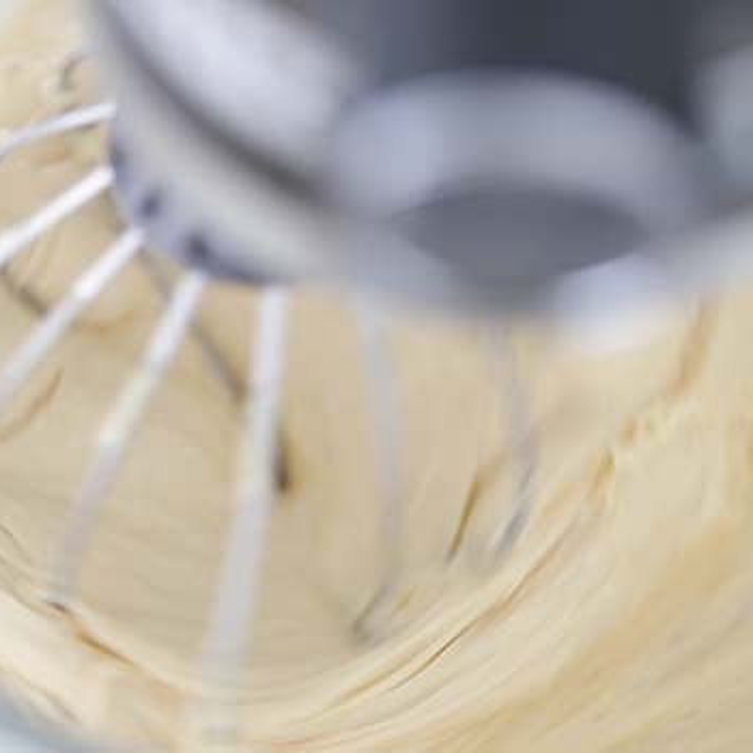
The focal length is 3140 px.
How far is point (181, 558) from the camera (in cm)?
45.4
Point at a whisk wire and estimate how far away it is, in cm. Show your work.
Pixel: (248, 506)
Edges: (218, 734), (278, 287)
Apparent span = √((278 - 218)² + (734 - 287)²) = 451 px
Actual span ≈ 6.5 cm
Depth = focal length × actual span / apparent span = 3140 × 6.5 / 451 = 45.3 cm
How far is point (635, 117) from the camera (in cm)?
27.7
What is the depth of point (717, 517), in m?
0.46
